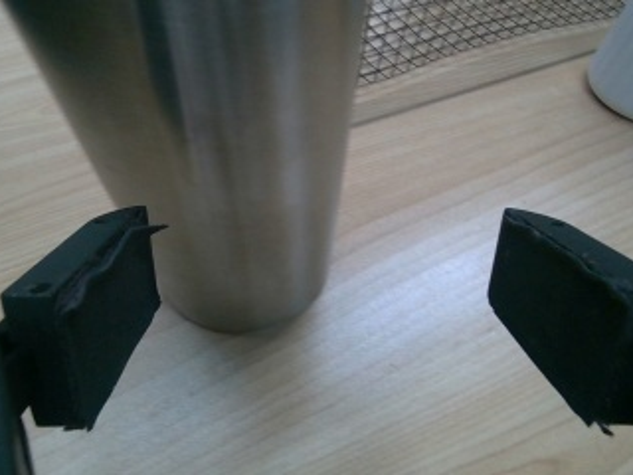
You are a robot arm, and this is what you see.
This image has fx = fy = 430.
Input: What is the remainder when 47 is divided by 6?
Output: The remainder is 5.
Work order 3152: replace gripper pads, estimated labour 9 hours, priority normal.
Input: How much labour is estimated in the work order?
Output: The estimated labour is 9 hours.
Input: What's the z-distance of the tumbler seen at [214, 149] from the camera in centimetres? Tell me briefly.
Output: Roughly 10.2 cm.
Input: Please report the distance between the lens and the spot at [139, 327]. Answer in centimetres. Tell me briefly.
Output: 9.1 cm from the camera.
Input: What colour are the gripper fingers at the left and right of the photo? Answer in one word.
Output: Black
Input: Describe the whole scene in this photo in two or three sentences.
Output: A large, shiny metal container that narrows towards its base stands on a light wood-grain surface, between two gripper fingers and closer to the left one. Behind it is a wire mesh with a wooden edge, and part of a pale, rounded object shows in the top right corner.
